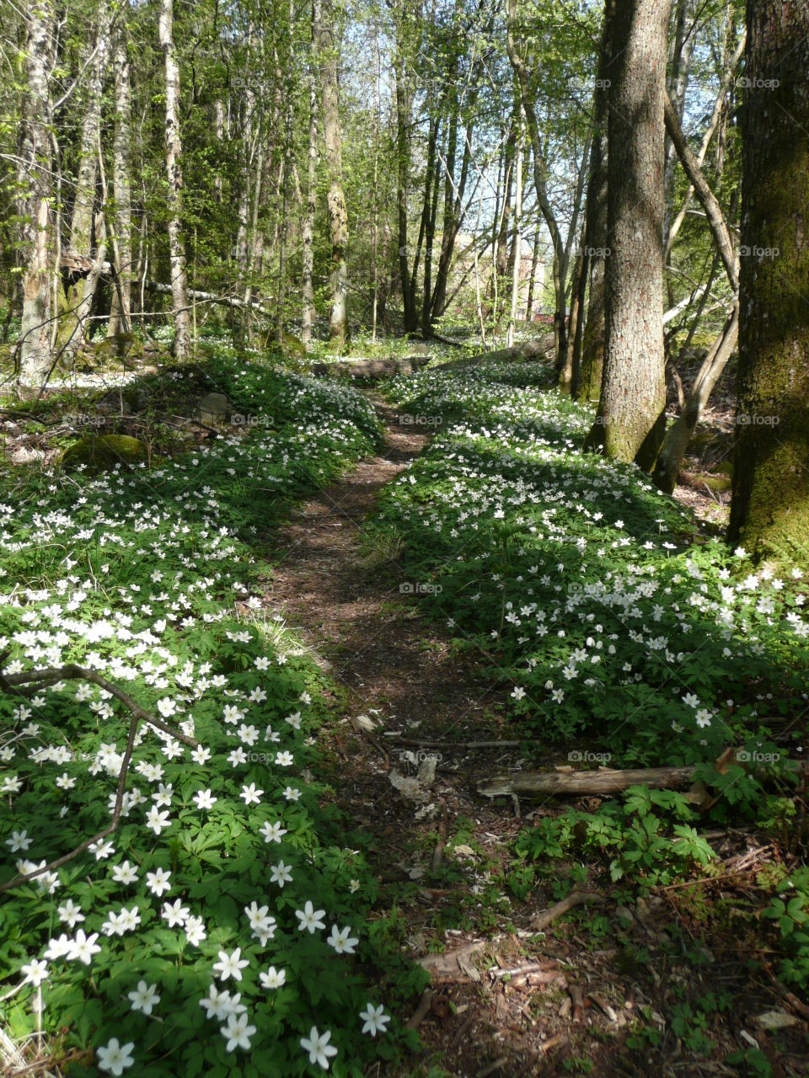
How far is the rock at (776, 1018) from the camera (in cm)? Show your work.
Opposite edges: (758, 1025), (796, 1016)
Physical size ≈ 14.7 cm
Size in the image = √((796 − 758)² + (1025 − 1016)²) = 39 px
Focal length ≈ 610 px
Depth = focal length × physical size ÷ size in the image = 610 × 14.7 ÷ 39 = 229.9 cm
